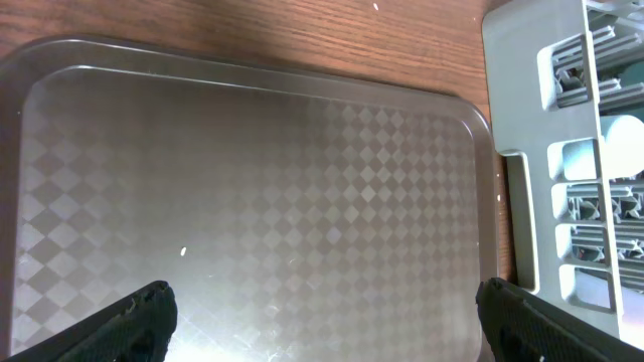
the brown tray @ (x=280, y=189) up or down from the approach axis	down
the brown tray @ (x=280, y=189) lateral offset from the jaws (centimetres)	left: 4
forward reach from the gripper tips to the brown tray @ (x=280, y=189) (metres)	0.16
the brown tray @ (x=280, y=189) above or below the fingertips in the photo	above
